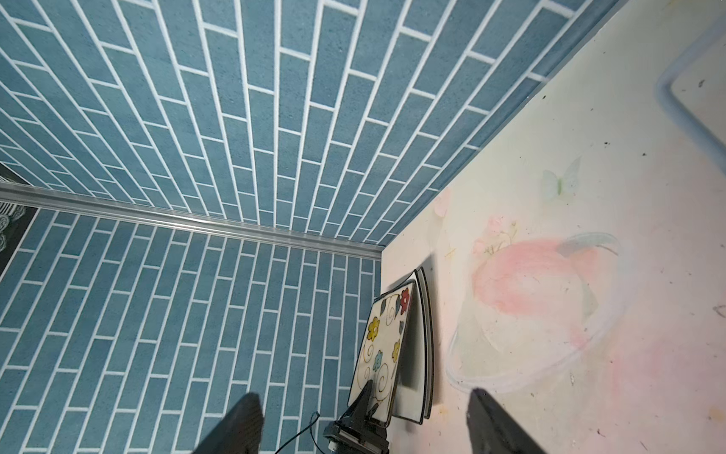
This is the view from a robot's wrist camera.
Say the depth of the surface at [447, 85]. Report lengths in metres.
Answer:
About 0.374 metres
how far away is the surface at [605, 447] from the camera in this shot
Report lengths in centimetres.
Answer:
About 20.8 centimetres
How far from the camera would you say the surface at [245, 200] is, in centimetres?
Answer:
About 65.4 centimetres
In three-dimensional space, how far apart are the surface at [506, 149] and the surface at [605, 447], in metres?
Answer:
About 0.298 metres
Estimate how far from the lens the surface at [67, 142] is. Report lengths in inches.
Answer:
About 20.0 inches
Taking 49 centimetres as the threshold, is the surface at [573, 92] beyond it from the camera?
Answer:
No
